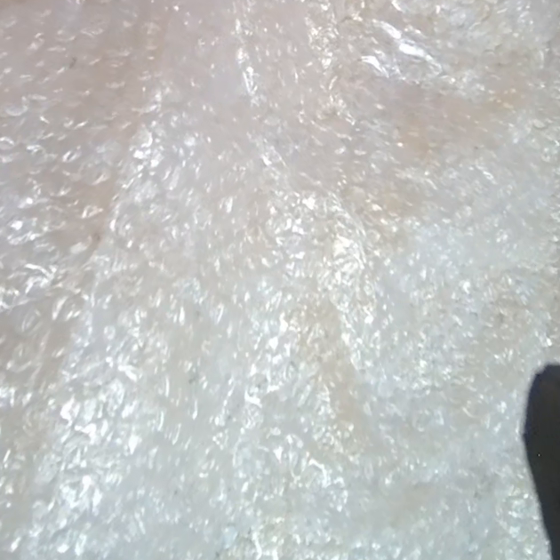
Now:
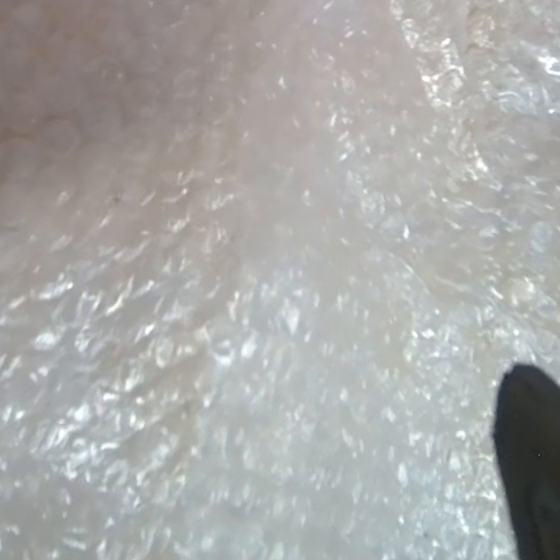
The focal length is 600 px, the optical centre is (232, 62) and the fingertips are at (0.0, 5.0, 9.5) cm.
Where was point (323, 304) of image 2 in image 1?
[211, 167]
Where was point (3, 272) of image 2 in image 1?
out of view
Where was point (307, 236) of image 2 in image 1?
[206, 115]
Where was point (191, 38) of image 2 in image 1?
out of view
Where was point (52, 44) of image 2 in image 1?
out of view
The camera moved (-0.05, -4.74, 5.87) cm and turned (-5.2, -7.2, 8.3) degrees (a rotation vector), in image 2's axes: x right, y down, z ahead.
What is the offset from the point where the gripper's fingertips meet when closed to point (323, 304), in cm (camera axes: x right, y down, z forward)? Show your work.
In image 1: (211, 167)
Lens distortion: small
Corrected for the turn = (211, 167) rotated by (5.2, 7.2, -8.3) degrees = (298, 109)
Parallax in y = 109 − 304 = -195 px
Pixels from centre = 109 − 62 = 47 px
Depth = (focal length × move down − pixels from centre × move ahead) ÷ parallax = (600 × (-4.74) − 47 × 5.87) ÷ (-195) = (-2844 − 275.89) ÷ (-195) = -3119.89 ÷ (-195) = 16.0 cm
Right of the camera ≈ 2.4 cm
Down from the camera ≈ 6.1 cm
From the fingertips = (right, down, depth) − fingertips = (2.4, 6.1, 16.0) − (0.0, 5.0, 9.5) = (2.4, 1.1, 6.5) cm
Is that point where the fingertips would close? no
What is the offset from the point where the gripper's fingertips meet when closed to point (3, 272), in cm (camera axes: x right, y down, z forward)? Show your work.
In image 1: out of view, so can't triangulate
Estimated depth ≈ 14.4 cm
Right of the camera ≈ -5.5 cm
Down from the camera ≈ 4.7 cm
From the fingertips = (right, down, depth) − fingertips = (-5.5, 4.7, 14.4) − (0.0, 5.0, 9.5) = (-5.5, -0.3, 4.9) cm
Is that point where the fingertips would close? no
